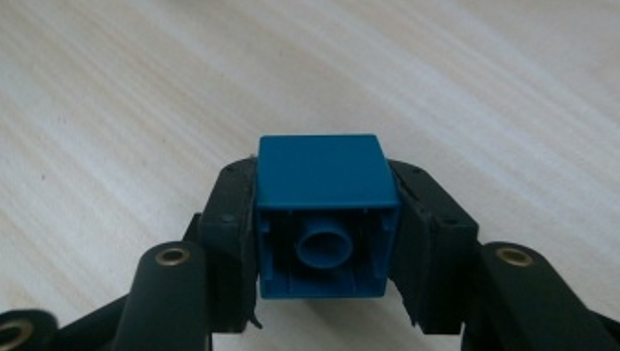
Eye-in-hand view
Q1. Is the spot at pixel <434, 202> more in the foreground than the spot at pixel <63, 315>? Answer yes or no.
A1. yes

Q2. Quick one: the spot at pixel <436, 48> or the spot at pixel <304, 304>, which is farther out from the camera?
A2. spot at pixel <436, 48>

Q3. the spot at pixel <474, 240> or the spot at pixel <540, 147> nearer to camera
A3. spot at pixel <474, 240>

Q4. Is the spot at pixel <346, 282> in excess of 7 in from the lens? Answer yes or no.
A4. no

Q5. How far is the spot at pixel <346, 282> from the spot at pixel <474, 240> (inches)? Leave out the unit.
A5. 1.2

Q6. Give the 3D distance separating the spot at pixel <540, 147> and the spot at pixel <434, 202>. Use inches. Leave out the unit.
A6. 2.9

